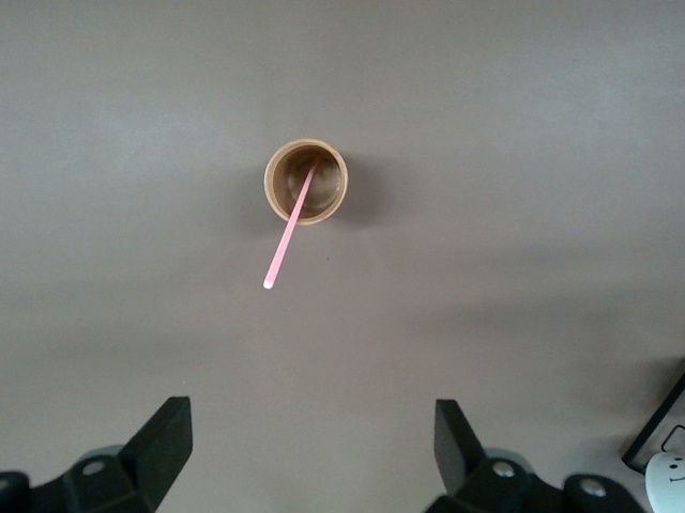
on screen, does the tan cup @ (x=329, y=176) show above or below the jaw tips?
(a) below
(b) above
(b) above

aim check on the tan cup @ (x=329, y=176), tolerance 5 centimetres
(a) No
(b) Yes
(a) No

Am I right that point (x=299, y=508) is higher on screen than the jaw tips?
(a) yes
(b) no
(b) no

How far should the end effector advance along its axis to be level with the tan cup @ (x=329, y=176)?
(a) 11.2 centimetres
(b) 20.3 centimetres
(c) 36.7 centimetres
(c) 36.7 centimetres

